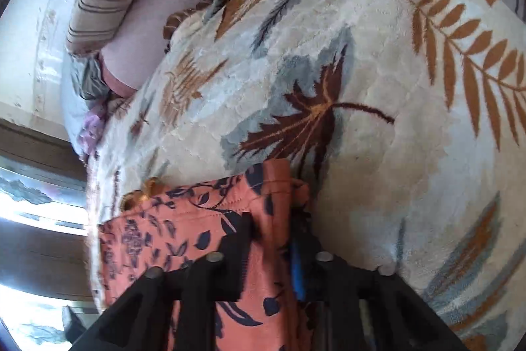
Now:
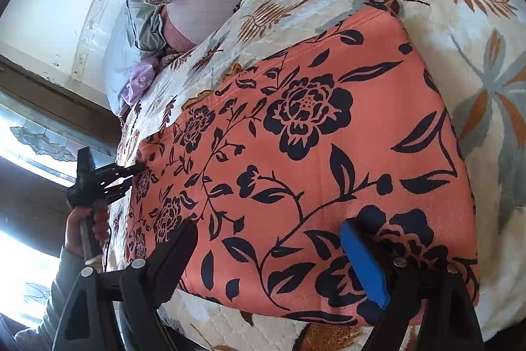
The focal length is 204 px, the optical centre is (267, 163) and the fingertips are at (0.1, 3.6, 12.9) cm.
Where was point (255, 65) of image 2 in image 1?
[159, 203]
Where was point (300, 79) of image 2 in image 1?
[190, 259]
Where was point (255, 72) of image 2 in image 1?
[158, 214]
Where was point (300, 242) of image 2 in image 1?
out of view
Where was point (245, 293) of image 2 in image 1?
out of view
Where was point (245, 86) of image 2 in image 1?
[154, 226]
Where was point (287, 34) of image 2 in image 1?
[195, 135]
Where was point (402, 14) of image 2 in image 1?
[335, 148]
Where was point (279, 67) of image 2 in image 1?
[173, 223]
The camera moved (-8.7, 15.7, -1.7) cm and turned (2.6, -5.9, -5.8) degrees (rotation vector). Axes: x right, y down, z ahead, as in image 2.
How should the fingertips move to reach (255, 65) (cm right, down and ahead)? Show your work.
Match in image 1: (159, 203)
Lens distortion: too large to triangulate
Depth by eye ≈ 22.0 cm
Right of the camera ≈ -1.4 cm
Down from the camera ≈ -11.4 cm
From the fingertips = (right, down, depth) - fingertips = (-1.4, -11.4, 22.0) - (0.1, 3.6, 12.9) = (-1.5, -15.0, 9.1) cm
Between the fingers? no
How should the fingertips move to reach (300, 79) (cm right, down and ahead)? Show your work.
Match in image 1: (190, 259)
Lens distortion: too large to triangulate
Depth by eye ≈ 17.0 cm
Right of the camera ≈ 3.0 cm
Down from the camera ≈ -7.5 cm
From the fingertips = (right, down, depth) - fingertips = (3.0, -7.5, 17.0) - (0.1, 3.6, 12.9) = (2.9, -11.1, 4.1) cm
Between the fingers? no
